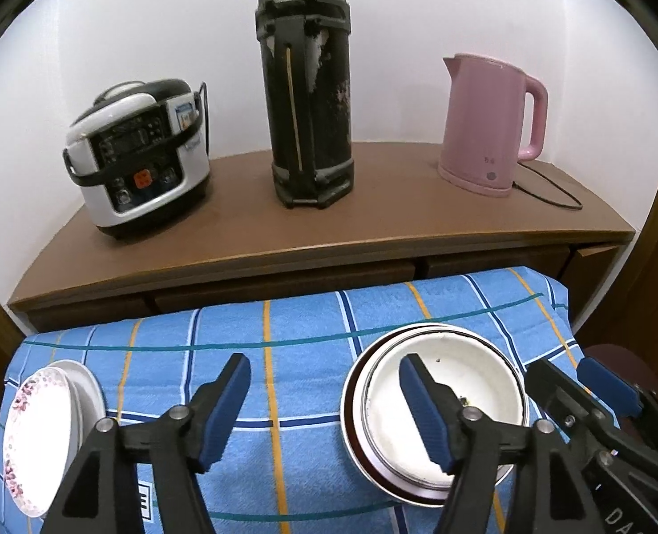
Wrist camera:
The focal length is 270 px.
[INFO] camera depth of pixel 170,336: 0.247 metres
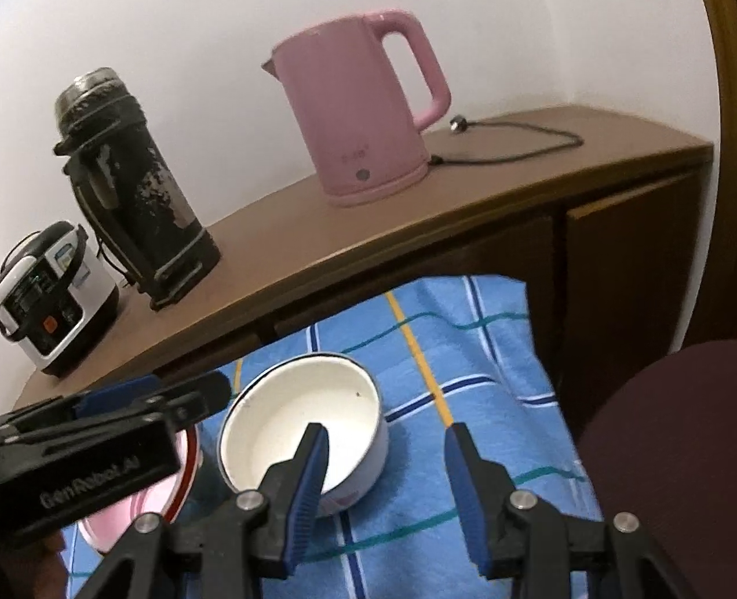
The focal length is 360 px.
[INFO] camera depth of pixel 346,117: 0.371 metres
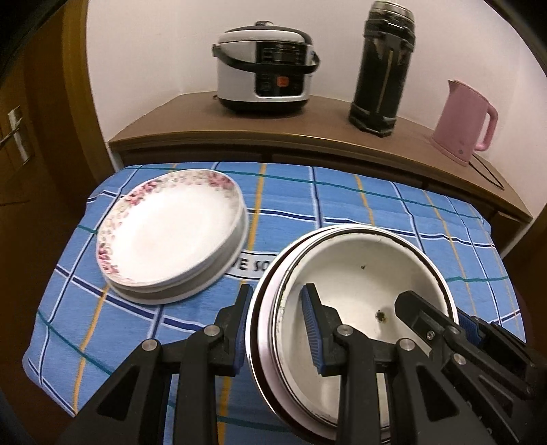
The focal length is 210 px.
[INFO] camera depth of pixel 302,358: 0.104 metres
